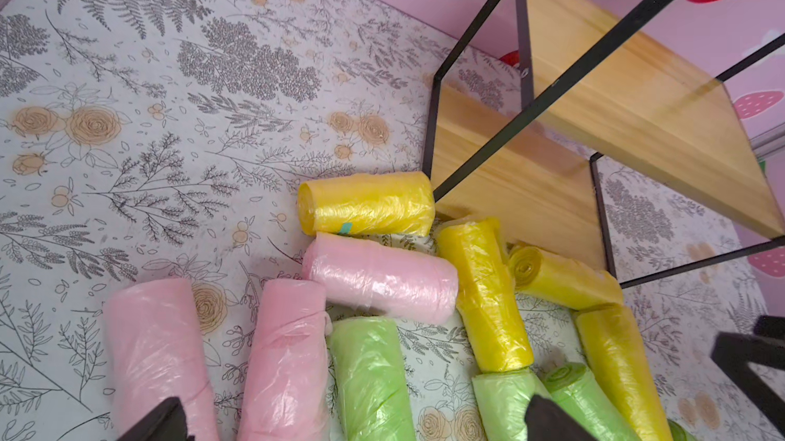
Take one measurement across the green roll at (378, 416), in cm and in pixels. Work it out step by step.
Real size ≈ 5.3 cm
Opposite edges: (341, 422), (411, 412)
Size in pixels = √((411 - 341)² + (422 - 412)²) = 71 px
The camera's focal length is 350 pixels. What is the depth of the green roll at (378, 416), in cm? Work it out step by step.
Distance from the camera = focal length · real size / size in pixels = 350 · 5.3 / 71 = 26.1 cm
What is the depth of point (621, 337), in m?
0.376
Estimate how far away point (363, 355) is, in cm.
26.8
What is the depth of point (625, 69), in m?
0.316
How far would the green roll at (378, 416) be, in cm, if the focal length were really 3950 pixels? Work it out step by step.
Distance from the camera = focal length · real size / size in pixels = 3950 · 5.3 / 71 = 294.9 cm
